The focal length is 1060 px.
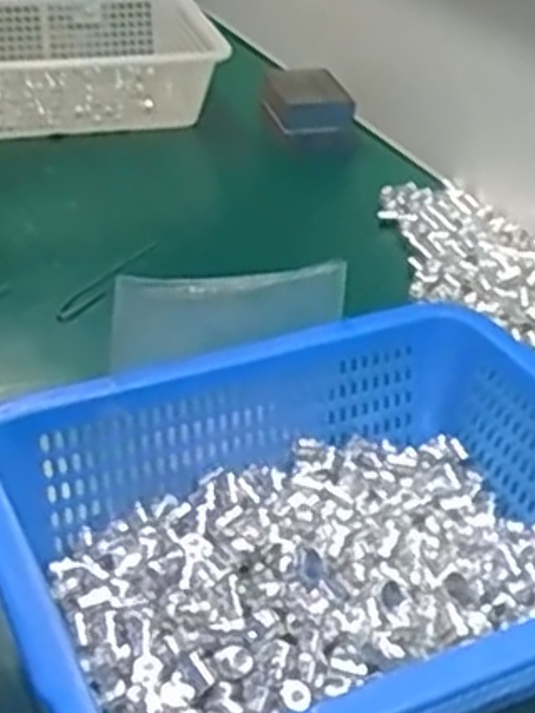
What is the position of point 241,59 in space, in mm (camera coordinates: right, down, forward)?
(-25, -291, 1023)

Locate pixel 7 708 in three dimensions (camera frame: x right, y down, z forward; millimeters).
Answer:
(-117, 158, 482)

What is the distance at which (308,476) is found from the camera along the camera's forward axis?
0.56m

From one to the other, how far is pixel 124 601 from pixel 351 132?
0.64 metres

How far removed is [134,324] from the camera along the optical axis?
0.54 metres

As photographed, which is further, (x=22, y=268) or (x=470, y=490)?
(x=22, y=268)

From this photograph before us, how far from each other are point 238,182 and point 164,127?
0.373 feet

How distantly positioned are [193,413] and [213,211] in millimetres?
487

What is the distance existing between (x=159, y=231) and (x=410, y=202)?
0.25 metres

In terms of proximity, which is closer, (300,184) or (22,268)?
(22,268)

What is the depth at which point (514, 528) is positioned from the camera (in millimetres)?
562

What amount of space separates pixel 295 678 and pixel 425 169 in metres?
0.64

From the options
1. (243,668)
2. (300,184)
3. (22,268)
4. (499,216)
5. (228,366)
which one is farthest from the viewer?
(300,184)

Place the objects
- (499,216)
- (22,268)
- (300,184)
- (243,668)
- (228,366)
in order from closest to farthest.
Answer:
(243,668)
(228,366)
(22,268)
(499,216)
(300,184)

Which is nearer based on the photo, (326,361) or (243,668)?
(243,668)

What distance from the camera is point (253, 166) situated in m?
1.01

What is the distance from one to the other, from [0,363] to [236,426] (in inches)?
8.53

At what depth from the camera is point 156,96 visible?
3.436 feet

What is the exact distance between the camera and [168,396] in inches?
21.42

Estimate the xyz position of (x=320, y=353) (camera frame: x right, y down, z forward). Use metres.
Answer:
(0.028, -0.002, 0.576)

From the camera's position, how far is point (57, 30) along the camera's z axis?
1.16 m

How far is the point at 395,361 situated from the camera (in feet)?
1.97

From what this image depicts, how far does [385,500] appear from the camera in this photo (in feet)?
1.86
